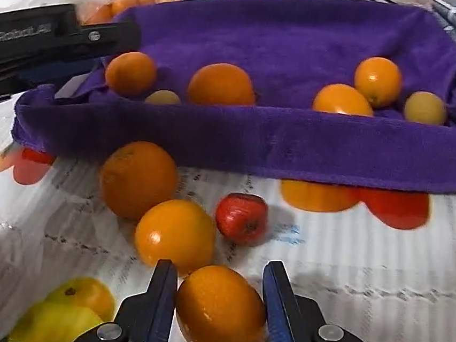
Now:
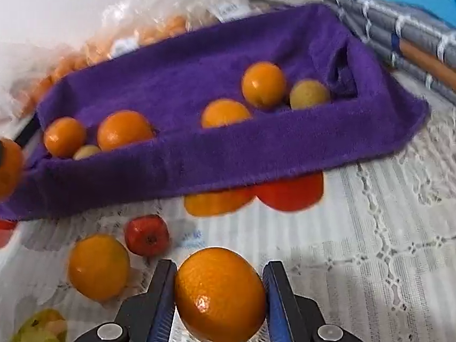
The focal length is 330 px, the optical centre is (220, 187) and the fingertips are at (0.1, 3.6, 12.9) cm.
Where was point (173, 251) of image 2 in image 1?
[266, 242]
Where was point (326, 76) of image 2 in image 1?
[443, 94]
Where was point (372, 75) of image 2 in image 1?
out of view
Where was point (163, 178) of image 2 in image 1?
[264, 155]
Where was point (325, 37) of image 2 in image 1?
[434, 50]
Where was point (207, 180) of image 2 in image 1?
[313, 169]
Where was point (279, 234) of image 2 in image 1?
[386, 250]
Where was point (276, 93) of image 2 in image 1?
[391, 95]
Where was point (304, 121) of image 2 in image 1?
[438, 138]
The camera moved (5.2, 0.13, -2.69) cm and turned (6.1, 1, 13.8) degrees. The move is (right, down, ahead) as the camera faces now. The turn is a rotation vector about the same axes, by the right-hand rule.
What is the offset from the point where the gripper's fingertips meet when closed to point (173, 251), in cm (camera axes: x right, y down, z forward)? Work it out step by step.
Same point in image 1: (266, 242)
Lens distortion: small
With the camera's turn undone = (266, 242) rotated by (-6.1, -1, -13.8) degrees = (277, 266)
Shift in x = 277 - 173 = 104 px
Pixels from centre = 277 - 220 = 57 px
Depth = (focal length · move right - pixels from centre · move ahead) / shift = (330 · 5.2 - 57 · (-2.69)) / 104 = (1716 - (-153.33)) / 104 = 1869.33 / 104 = 18.0 cm
Right of the camera = (x - centre x) · depth / focal length = (173 - 220) · 18.0 / 330 = -2.6 cm
Down from the camera = (y - centre y) · depth / focal length = (251 - 187) · 18.0 / 330 = 3.5 cm
From the fingertips = (right, down, depth) - fingertips = (-2.6, 3.5, 18.0) - (0.1, 3.6, 12.9) = (-2.7, -0.1, 5.1) cm
Would closing now pinch that exact spot? no
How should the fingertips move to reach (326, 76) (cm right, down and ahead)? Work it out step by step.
Same point in image 1: (443, 94)
Lens distortion: too large to triangulate
Estimated depth ≈ 20.8 cm
Right of the camera ≈ 7.2 cm
Down from the camera ≈ -7.5 cm
From the fingertips = (right, down, depth) - fingertips = (7.2, -7.5, 20.8) - (0.1, 3.6, 12.9) = (7.1, -11.1, 7.9) cm
Would closing now pinch that exact spot? no
